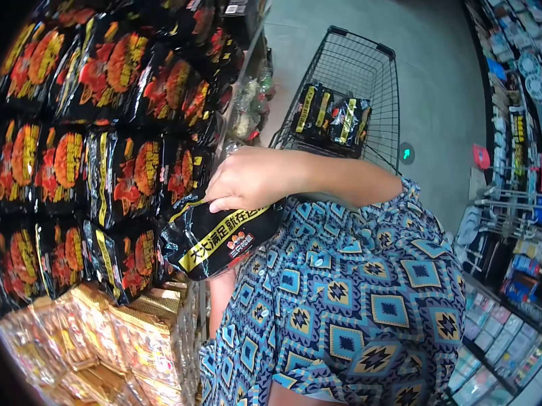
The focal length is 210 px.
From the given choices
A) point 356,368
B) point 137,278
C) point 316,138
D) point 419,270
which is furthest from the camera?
point 316,138

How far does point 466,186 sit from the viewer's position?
1.301 meters

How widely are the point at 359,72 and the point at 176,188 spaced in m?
1.028

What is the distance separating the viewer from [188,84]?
441 mm

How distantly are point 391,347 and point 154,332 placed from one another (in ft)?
1.703

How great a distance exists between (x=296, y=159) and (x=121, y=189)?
348 mm

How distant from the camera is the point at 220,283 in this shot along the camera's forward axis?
1.489 ft

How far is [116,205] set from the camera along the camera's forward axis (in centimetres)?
33.6

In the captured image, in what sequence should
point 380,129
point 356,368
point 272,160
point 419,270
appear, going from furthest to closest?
point 380,129
point 272,160
point 419,270
point 356,368

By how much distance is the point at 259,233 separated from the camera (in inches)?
12.92

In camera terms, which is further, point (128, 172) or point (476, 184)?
point (476, 184)

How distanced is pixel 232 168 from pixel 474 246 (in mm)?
2526

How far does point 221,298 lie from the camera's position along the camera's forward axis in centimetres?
44.7

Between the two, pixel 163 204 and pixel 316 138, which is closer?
pixel 163 204

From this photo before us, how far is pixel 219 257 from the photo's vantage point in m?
0.296

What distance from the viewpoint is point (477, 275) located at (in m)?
1.194

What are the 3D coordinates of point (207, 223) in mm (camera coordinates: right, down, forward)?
(-91, 29, 290)

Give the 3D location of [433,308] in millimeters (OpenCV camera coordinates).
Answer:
(146, 99, 128)

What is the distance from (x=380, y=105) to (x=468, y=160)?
1506 mm

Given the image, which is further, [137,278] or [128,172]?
[137,278]

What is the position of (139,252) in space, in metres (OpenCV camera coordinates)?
(-0.312, 0.116, 0.411)

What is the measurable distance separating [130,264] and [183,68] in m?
0.461

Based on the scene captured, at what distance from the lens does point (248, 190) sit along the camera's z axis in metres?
0.246
